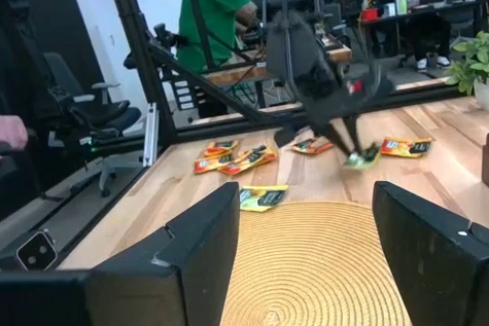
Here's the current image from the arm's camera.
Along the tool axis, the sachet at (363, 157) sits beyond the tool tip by 36 centimeters.
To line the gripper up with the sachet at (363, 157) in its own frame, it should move 11 centimeters to the right and 14 centimeters down.
